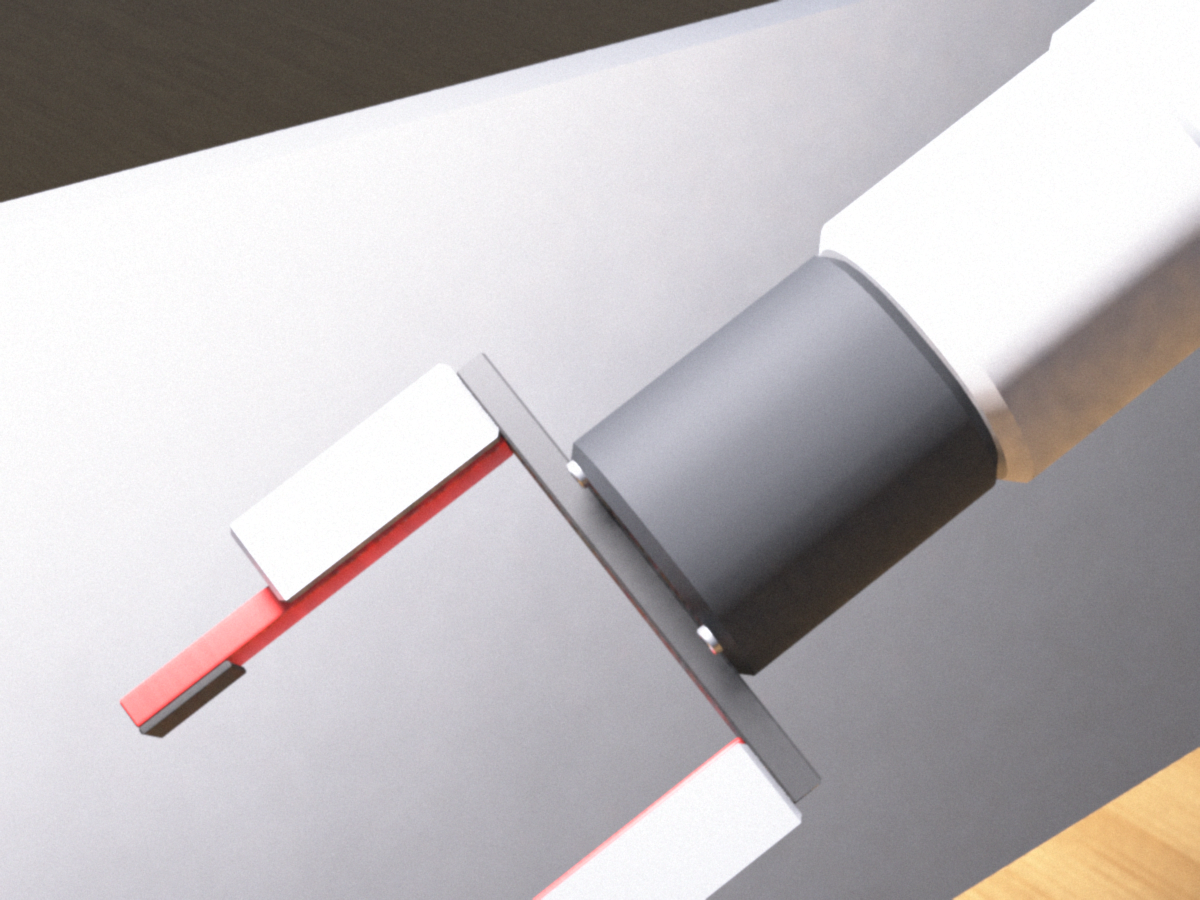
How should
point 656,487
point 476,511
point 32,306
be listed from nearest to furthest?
point 656,487 < point 32,306 < point 476,511

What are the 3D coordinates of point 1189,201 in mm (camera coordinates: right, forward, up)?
(93, 333, 39)

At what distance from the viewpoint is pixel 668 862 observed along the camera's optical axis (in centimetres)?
33.6

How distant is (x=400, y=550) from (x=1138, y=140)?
1.421 ft

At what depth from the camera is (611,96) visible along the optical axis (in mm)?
716

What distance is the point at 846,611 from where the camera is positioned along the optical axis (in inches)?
35.74

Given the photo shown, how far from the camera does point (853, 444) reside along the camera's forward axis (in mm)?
333

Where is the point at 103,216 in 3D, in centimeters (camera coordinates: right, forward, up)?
(-14.3, 60.9, 6.7)

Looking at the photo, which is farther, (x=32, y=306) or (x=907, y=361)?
(x=32, y=306)

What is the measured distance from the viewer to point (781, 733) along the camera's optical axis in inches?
13.29

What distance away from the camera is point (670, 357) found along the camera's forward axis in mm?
781

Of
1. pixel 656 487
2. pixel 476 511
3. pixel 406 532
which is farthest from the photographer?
pixel 476 511

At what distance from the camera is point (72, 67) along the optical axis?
4055 millimetres

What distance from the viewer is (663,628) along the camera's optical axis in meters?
0.342

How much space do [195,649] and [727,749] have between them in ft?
0.294

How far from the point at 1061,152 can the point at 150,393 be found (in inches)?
14.64

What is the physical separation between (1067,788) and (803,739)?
0.746 feet

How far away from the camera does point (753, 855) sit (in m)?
0.335

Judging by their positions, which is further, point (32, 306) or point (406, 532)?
point (32, 306)

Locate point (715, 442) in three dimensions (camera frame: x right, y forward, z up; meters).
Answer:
(0.018, 0.335, 0.001)

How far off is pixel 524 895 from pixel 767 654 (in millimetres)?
521

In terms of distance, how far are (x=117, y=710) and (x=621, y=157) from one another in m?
0.251

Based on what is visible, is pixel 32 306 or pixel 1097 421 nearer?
pixel 1097 421
